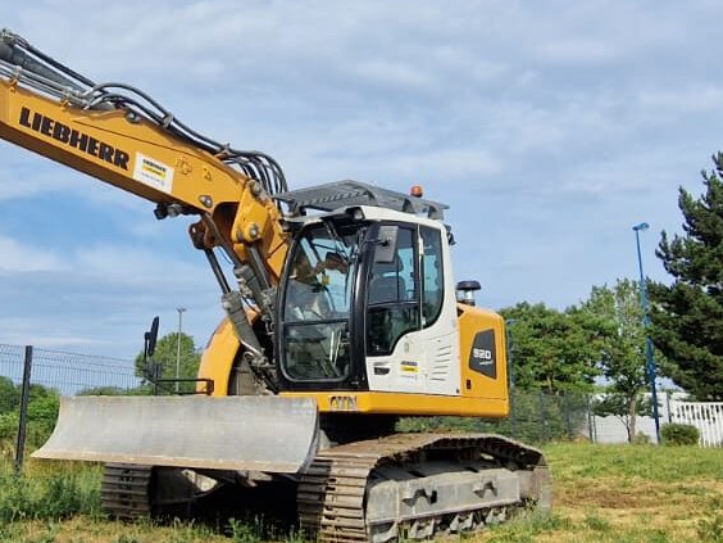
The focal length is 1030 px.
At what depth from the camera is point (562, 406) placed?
3360 cm

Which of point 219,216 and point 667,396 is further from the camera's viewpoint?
point 667,396

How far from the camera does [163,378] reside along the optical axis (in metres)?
10.6

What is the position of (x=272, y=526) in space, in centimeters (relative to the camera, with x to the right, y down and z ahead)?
(-78, 216, 891)

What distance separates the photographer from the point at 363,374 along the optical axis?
8506 millimetres

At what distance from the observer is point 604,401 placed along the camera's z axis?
4804cm

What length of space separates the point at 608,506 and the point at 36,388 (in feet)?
23.1

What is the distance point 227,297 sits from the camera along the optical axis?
9180 millimetres

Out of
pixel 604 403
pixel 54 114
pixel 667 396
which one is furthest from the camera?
pixel 604 403

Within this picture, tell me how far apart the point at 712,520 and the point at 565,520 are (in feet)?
4.54

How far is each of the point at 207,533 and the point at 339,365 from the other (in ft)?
5.67

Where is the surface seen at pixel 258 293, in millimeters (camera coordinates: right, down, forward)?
(-930, 189, 9113)

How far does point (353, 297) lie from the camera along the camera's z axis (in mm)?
8667

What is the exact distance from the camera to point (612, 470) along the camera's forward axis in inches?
691

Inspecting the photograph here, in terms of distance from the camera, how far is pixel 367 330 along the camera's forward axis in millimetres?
8619

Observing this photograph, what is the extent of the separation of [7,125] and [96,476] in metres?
5.59

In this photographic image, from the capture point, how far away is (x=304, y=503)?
26.5 ft

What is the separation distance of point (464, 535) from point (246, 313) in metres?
2.64

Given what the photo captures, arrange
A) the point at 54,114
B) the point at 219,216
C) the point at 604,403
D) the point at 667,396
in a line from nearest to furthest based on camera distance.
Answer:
1. the point at 54,114
2. the point at 219,216
3. the point at 667,396
4. the point at 604,403

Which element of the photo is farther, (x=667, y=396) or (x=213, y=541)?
(x=667, y=396)

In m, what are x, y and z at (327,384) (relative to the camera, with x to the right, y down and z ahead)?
(-0.31, 0.93, 8.69)

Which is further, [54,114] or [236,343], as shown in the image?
[236,343]

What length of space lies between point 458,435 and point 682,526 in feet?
7.19
